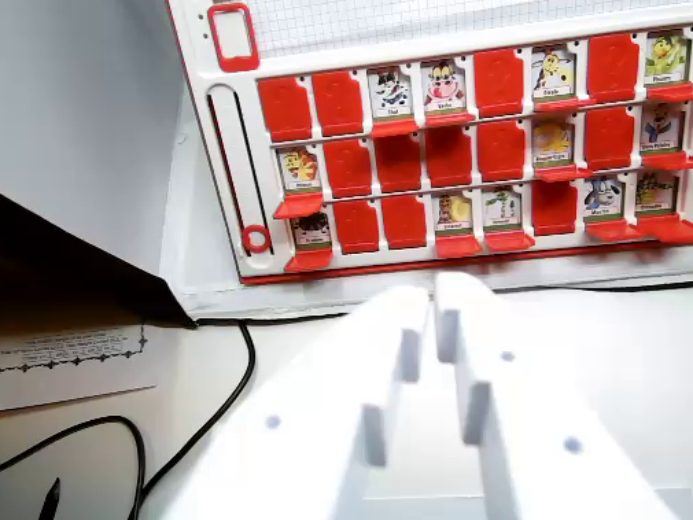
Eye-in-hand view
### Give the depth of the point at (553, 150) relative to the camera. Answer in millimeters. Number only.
284

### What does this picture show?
A white gripper is over a white surface near a red and white game board with rows of flip-up picture cards, with black cables and a dark object to the left.

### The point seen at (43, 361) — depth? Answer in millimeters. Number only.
345

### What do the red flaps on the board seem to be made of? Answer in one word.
Plastic

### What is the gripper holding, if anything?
Nothing

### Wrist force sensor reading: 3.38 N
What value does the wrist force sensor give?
The wrist force sensor reads 3.38 N.

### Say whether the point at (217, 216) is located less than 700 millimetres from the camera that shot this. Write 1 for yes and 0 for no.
1

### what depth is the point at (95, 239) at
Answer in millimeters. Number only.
282

